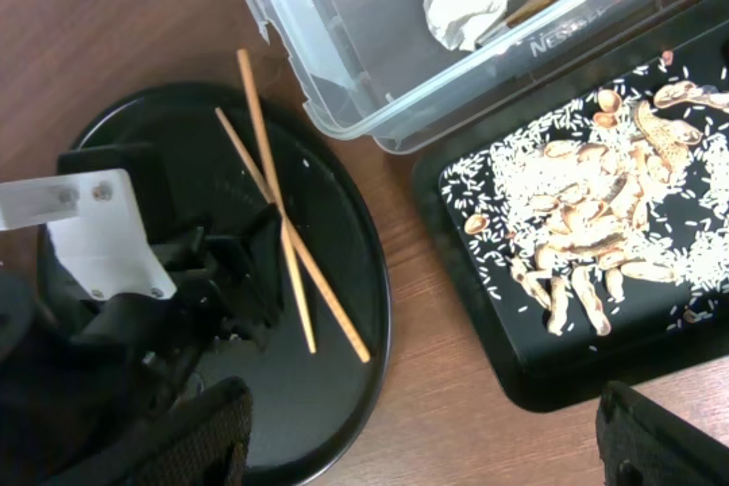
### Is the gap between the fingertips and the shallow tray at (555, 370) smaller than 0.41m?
yes

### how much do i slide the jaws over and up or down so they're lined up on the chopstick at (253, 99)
left: 0.134m / up: 0.031m

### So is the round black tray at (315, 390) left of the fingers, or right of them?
left

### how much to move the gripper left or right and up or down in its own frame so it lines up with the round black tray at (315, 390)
left: 0.091m / down: 0.196m

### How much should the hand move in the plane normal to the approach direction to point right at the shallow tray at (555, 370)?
right: 0.095m / down: 0.142m

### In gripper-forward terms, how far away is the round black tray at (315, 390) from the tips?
0.211m

